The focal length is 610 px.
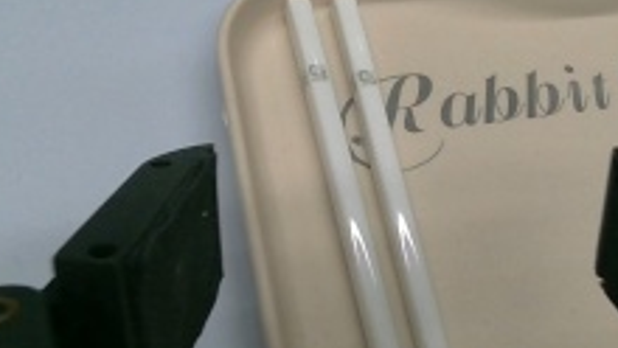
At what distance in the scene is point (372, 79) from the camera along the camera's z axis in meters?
0.168

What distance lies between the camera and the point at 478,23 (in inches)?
7.41

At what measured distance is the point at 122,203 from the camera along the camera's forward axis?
3.44 inches

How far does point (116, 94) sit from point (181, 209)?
0.092 meters

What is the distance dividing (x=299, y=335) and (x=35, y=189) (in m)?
0.073

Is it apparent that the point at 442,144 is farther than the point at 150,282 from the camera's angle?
Yes

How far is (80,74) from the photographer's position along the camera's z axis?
0.172 meters

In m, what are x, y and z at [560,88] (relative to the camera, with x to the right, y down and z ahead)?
(0.075, -0.026, 0.176)

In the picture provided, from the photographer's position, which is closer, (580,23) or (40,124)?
(40,124)

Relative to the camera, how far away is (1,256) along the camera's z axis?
0.469 ft

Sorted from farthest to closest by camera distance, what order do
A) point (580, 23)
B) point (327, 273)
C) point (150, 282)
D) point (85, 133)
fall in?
1. point (580, 23)
2. point (85, 133)
3. point (327, 273)
4. point (150, 282)

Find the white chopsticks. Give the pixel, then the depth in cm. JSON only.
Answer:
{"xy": [366, 262], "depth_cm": 14.2}

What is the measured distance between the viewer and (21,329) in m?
0.069

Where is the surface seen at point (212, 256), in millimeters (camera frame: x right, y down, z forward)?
(-15, 13, 101)

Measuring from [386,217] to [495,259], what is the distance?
0.029 metres

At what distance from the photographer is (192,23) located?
18.5 cm

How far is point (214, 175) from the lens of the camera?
102 millimetres

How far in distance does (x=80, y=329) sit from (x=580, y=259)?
12.1 centimetres
